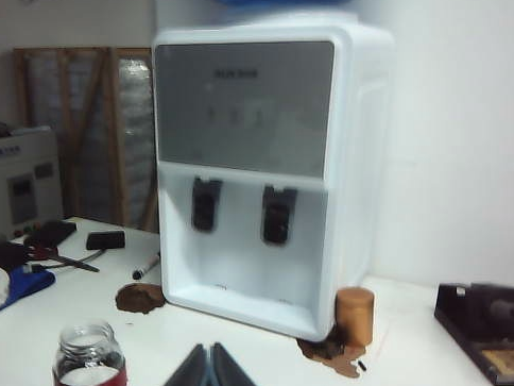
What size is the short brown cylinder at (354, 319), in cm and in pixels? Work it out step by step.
Physical span ≈ 7.4 cm
Edges: (354, 287), (354, 346)
Span in pixels = 346 − 287 = 59 px
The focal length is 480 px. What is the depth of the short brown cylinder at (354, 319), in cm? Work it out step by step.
Distance = focal length × physical span ÷ span in pixels = 480 × 7.4 ÷ 59 = 60.2 cm
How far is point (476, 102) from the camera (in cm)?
67.3
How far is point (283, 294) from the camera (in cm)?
68.3
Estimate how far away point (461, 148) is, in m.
0.699
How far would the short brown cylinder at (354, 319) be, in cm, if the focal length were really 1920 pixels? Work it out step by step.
Distance = focal length × physical span ÷ span in pixels = 1920 × 7.4 ÷ 59 = 240.8 cm
